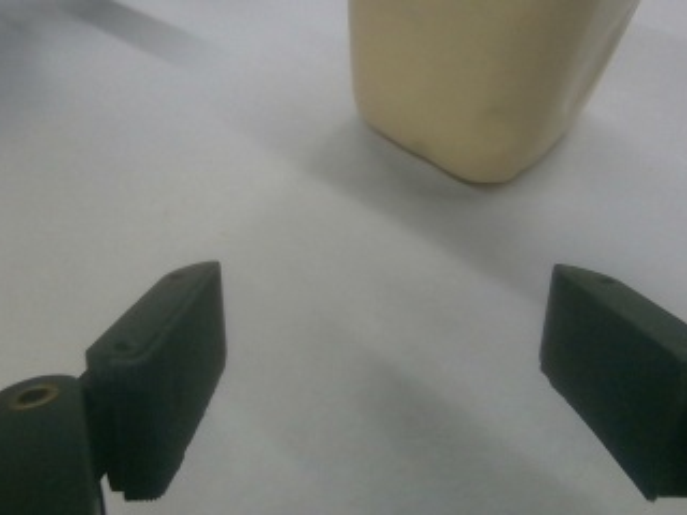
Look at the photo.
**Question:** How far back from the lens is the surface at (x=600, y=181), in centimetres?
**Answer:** 19.0

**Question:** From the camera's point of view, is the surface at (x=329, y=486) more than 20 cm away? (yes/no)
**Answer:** no

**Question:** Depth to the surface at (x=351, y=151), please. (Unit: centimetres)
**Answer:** 20.4

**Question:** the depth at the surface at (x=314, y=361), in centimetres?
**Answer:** 15.2

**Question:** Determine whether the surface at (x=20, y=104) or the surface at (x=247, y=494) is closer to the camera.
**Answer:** surface at (x=247, y=494)

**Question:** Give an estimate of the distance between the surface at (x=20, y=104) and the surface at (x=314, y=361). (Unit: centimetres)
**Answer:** 20.5

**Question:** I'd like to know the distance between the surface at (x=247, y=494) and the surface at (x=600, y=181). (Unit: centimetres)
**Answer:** 17.5

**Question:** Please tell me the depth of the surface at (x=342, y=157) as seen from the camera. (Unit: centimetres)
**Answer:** 20.2

